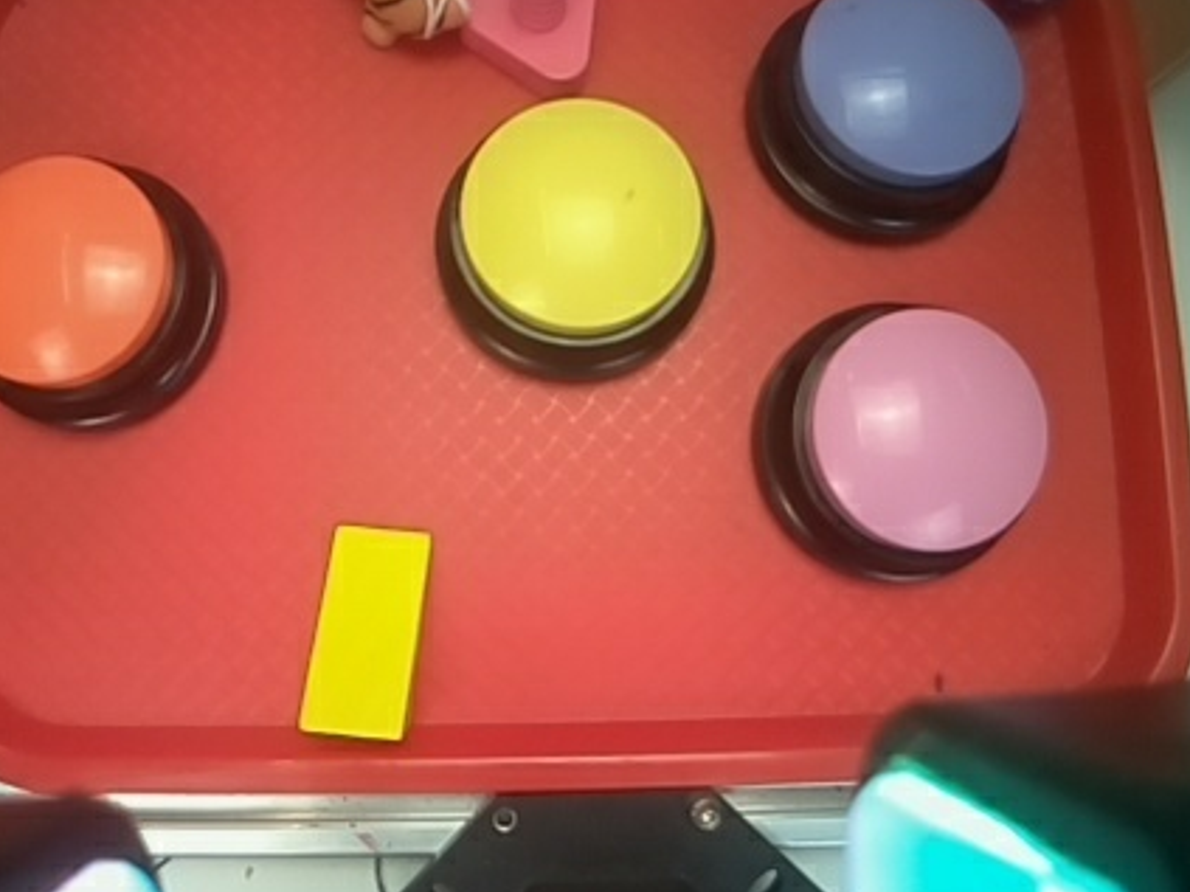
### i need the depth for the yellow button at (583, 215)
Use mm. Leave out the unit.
272

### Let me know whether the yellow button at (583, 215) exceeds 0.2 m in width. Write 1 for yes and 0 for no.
0

